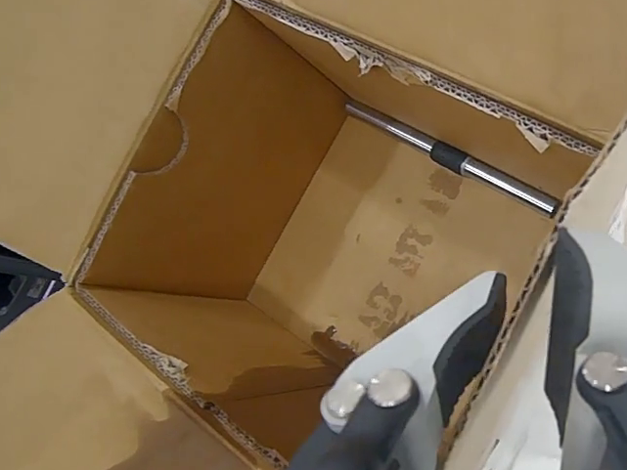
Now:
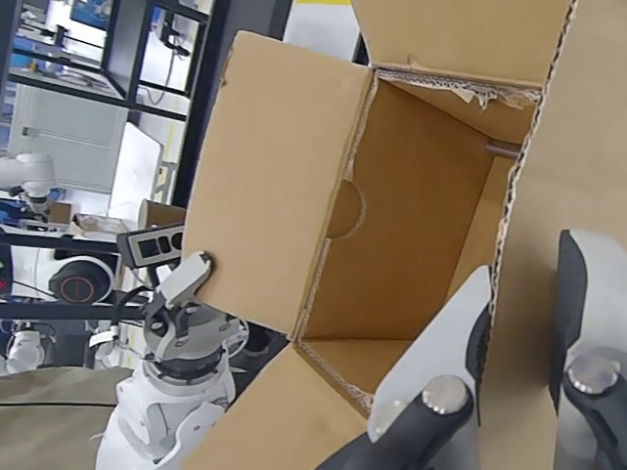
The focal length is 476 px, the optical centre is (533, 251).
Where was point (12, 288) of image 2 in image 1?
out of view
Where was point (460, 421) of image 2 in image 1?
on the gripper
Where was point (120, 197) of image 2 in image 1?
out of view
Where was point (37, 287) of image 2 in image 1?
out of view
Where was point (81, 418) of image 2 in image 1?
out of view
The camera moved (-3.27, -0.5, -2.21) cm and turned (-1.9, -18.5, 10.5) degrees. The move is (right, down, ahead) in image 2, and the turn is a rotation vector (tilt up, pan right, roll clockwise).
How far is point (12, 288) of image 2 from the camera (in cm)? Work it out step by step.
Match in image 1: out of view, so can't triangulate
Estimated depth ≈ 132.4 cm
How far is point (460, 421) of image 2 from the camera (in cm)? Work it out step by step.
Match in image 1: it moves with the camera, so can't triangulate
Estimated depth ≈ 7.9 cm
